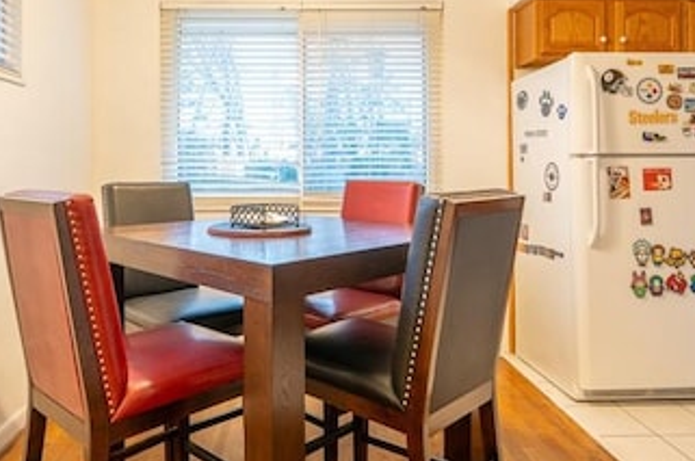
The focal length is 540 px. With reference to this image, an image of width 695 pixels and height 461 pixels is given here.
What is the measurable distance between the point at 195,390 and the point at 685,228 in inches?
95.6

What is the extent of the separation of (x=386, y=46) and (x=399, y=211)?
1.37 metres

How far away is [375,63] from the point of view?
3.32 meters

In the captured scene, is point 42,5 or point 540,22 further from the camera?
point 540,22

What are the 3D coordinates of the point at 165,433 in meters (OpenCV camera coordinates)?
(-0.65, 0.69, 1.95)

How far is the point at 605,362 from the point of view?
278 cm

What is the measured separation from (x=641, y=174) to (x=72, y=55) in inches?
118

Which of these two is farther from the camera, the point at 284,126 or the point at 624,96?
the point at 284,126

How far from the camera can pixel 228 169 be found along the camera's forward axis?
10.9ft

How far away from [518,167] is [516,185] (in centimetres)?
11

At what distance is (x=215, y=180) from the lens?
3320mm

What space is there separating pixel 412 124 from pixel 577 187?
1.08 m

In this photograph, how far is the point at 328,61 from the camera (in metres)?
3.28

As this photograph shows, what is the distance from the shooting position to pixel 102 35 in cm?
311

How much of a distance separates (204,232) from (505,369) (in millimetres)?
2154

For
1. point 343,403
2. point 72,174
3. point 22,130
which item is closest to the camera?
point 343,403

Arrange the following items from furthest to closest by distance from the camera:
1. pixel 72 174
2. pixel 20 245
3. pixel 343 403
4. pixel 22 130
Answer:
pixel 72 174 → pixel 22 130 → pixel 343 403 → pixel 20 245

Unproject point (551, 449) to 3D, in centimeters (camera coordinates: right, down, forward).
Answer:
(78, 84, 237)

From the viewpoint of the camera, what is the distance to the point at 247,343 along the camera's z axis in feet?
4.31

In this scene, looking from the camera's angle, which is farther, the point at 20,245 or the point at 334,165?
the point at 334,165

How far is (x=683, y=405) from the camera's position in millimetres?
2840

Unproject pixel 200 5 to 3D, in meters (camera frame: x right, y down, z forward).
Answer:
(-0.92, -1.40, 3.13)

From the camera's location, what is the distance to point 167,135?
3.26 meters
